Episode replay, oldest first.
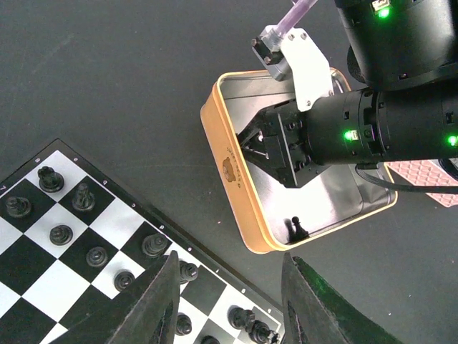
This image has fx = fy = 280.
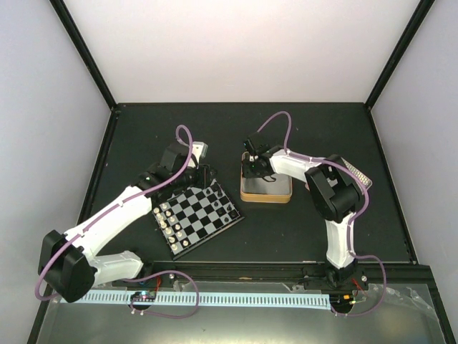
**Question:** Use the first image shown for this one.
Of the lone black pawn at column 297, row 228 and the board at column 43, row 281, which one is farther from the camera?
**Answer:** The lone black pawn

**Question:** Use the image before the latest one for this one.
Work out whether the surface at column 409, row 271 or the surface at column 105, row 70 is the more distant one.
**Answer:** The surface at column 409, row 271

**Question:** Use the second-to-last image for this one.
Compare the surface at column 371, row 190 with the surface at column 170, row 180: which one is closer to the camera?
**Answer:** The surface at column 170, row 180

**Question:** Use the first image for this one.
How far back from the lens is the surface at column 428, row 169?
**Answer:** Around 15.1 inches

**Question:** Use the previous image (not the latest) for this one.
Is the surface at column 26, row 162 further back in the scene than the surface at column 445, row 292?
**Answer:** No

